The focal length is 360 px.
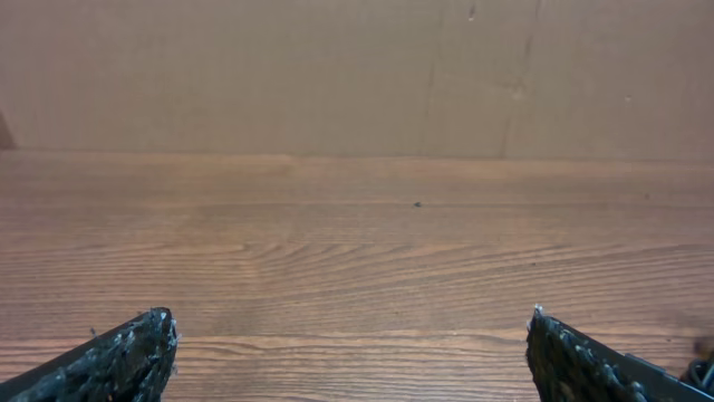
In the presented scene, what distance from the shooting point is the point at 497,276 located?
1.217 feet

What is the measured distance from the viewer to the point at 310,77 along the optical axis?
56.5cm

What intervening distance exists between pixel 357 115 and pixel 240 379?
0.44 metres

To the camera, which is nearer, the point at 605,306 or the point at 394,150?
the point at 605,306

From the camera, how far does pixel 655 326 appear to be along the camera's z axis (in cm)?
32.1

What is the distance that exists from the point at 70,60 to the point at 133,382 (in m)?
0.64

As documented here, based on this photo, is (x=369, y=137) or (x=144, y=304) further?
(x=369, y=137)

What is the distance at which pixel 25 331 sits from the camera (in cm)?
29.0

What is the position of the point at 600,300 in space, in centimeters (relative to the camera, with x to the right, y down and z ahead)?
(23.3, 9.6, 34.5)

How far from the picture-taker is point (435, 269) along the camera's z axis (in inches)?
14.78

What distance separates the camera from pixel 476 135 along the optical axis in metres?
0.63

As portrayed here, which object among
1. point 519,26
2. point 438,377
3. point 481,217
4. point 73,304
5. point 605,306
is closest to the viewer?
point 438,377

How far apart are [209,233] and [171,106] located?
0.28m

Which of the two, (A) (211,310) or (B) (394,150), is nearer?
(A) (211,310)

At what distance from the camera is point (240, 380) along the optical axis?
0.857 feet

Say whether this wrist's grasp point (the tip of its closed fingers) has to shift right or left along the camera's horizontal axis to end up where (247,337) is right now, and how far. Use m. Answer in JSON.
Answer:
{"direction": "left", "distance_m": 0.089}

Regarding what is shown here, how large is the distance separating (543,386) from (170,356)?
0.10 metres

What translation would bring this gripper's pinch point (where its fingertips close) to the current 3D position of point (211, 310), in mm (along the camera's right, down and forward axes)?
(-128, 62, 221)

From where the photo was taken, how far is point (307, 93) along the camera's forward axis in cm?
57.6

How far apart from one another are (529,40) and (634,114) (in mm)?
247

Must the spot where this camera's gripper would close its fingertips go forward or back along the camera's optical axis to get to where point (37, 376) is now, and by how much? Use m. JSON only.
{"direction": "back", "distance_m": 0.036}

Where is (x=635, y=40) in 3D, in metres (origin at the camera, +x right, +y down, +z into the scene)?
(0.438, -0.254, 0.568)

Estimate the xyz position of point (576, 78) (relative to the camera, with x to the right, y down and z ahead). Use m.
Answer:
(0.358, -0.202, 0.591)

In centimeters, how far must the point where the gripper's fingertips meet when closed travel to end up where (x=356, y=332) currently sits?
22.0

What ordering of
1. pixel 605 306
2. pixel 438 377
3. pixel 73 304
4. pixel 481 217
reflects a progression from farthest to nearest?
pixel 481 217 > pixel 605 306 > pixel 73 304 > pixel 438 377

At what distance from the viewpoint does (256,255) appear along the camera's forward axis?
1.257 feet

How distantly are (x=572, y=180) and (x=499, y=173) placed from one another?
0.382 ft
